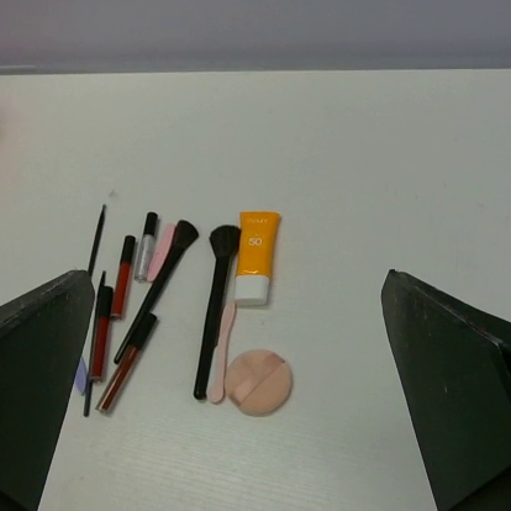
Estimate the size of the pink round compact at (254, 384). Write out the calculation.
Actual size ≈ 5.6 cm
Opposite edges: (236, 403), (281, 358)
Size in the image = √((281 − 236)² + (403 − 358)²) = 64 px
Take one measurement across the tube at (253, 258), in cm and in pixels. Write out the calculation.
Actual size ≈ 3.5 cm
Opposite edges: (238, 257), (271, 260)
Size in the image = √((271 − 238)² + (260 − 257)²) = 33 px
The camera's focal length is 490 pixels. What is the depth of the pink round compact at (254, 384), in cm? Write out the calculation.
Distance = focal length × actual size / size in the image = 490 × 5.6 / 64 = 42.9 cm
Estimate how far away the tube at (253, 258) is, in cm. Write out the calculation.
Distance = focal length × actual size / size in the image = 490 × 3.5 / 33 = 52.0 cm
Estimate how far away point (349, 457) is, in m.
0.39
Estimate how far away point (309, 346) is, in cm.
45.1
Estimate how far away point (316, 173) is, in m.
0.58
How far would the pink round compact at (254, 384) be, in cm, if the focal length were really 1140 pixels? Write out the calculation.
Distance = focal length × actual size / size in the image = 1140 × 5.6 / 64 = 99.8 cm
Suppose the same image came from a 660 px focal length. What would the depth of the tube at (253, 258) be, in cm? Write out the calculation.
Distance = focal length × actual size / size in the image = 660 × 3.5 / 33 = 70.0 cm
